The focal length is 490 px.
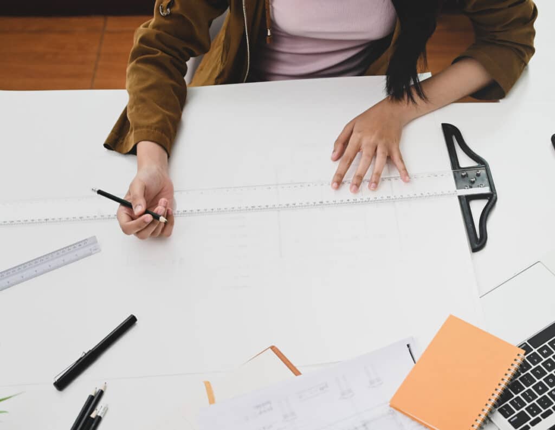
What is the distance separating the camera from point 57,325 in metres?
0.75

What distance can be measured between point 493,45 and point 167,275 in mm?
759

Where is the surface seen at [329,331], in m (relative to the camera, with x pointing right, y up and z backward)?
(0.08, -0.17, -0.72)

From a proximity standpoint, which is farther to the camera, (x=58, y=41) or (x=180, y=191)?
(x=58, y=41)

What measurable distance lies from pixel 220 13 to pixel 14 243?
60 cm

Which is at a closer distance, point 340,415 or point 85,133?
point 340,415

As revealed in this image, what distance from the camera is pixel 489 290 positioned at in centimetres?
75

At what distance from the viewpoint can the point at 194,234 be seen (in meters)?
0.83

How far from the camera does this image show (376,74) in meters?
1.10

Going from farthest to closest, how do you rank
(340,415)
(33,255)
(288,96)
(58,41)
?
(58,41)
(288,96)
(33,255)
(340,415)

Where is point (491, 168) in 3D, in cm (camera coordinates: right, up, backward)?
(38, 8, -86)

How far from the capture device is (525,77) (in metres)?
0.98

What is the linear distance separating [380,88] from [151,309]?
1.99 feet

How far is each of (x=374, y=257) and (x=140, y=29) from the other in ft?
2.12

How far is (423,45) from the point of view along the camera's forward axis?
865 millimetres

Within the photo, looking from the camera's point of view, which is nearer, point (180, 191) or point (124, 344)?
point (124, 344)

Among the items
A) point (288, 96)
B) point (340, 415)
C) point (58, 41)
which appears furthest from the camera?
point (58, 41)

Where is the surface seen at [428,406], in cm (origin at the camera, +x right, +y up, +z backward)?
(20, -26, -65)

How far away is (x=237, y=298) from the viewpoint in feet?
2.49

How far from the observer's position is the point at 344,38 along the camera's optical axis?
1.01m

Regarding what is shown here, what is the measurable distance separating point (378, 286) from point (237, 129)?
403 mm

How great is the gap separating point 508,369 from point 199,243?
496 millimetres

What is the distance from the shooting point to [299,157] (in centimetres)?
90
